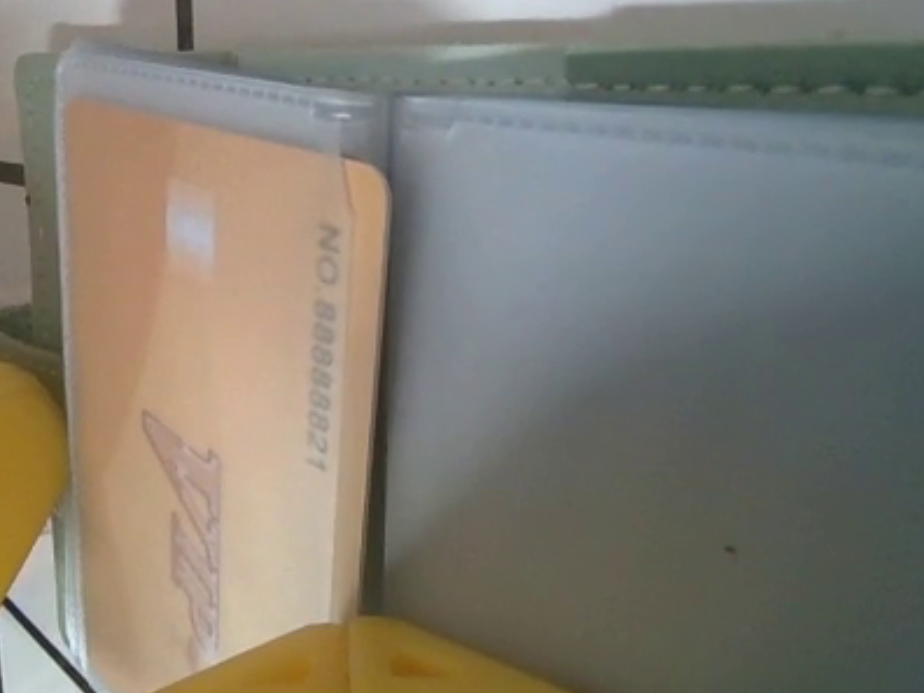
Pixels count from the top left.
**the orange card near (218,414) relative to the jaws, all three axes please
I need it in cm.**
1.5 to the left, 1.6 up and 2.4 forward

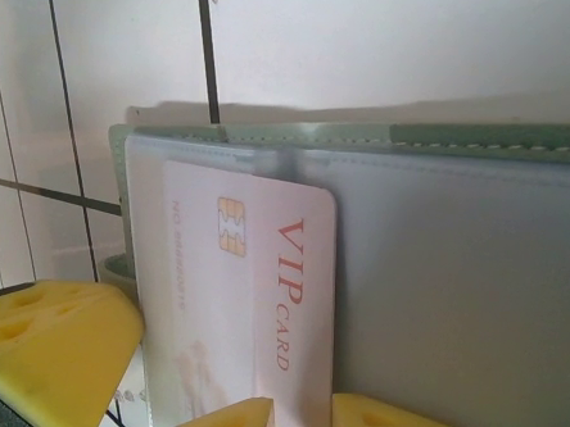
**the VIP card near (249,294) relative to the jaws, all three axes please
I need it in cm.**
1.1 to the left, 1.7 up and 1.7 forward

